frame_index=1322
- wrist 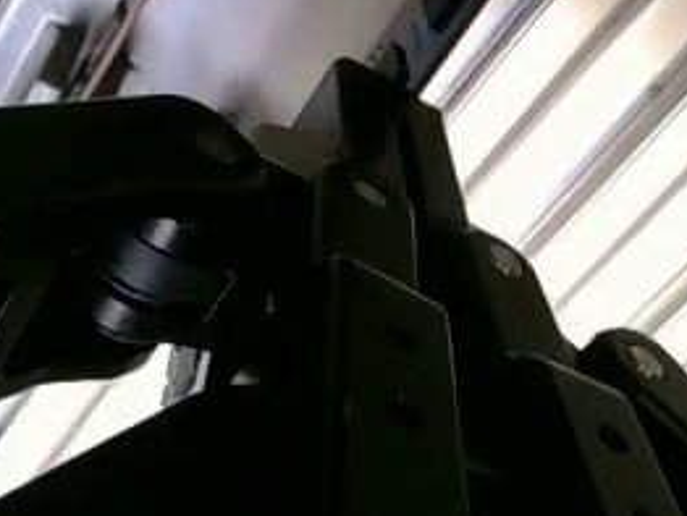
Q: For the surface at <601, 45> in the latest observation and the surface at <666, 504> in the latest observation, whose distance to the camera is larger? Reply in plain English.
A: Depth comparison of the surface at <601, 45> in the latest observation and the surface at <666, 504> in the latest observation: the farther is the surface at <601, 45> in the latest observation.
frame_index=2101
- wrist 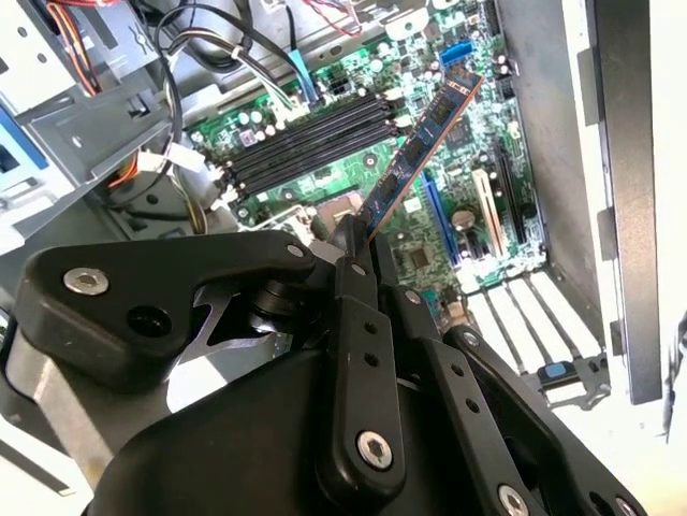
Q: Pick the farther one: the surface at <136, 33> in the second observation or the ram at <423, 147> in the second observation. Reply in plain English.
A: Ranking the surface at <136, 33> in the second observation and the ram at <423, 147> in the second observation by depth, the farther comes out as the surface at <136, 33> in the second observation.
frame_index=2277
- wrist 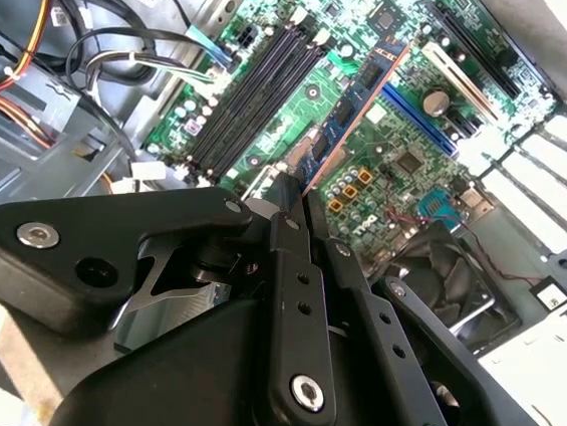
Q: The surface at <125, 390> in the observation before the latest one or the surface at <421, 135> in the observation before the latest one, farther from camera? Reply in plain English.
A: In terms of distance to the camera, between the surface at <125, 390> in the observation before the latest one and the surface at <421, 135> in the observation before the latest one the larger belongs to the surface at <421, 135> in the observation before the latest one.
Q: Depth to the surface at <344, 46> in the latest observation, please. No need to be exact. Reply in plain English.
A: The camera sees the surface at <344, 46> in the latest observation at a depth of 292 millimetres.
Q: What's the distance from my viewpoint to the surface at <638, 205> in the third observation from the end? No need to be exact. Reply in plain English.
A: The z-distance from the camera to the surface at <638, 205> in the third observation from the end is 236 millimetres.
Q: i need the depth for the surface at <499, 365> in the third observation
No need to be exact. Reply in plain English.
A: Relative to the camera, the surface at <499, 365> in the third observation sits at a depth of 244 millimetres.
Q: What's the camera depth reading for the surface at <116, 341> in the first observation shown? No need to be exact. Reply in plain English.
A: The scene depth at the surface at <116, 341> in the first observation shown is 106 millimetres.
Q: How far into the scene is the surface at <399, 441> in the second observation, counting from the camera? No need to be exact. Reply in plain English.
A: The depth of the surface at <399, 441> in the second observation is 69 millimetres.
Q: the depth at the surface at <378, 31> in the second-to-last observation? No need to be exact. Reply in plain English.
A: The distance from the camera to the surface at <378, 31> in the second-to-last observation is 302 millimetres.
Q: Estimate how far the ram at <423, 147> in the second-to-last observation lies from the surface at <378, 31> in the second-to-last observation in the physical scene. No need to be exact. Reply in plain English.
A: As the crow flies, the surface at <378, 31> in the second-to-last observation to the ram at <423, 147> in the second-to-last observation is 196 millimetres.
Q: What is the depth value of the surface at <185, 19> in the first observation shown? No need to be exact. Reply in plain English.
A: The estimated depth of the surface at <185, 19> in the first observation shown from the camera is 200 millimetres.
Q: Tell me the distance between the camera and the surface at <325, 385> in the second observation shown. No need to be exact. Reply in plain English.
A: The distance between the lens and the surface at <325, 385> in the second observation shown is 78 millimetres.
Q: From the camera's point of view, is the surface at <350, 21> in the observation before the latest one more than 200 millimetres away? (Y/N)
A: Y
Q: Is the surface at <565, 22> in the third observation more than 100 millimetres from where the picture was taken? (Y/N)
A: Y
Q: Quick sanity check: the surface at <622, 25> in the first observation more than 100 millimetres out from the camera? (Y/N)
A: Y
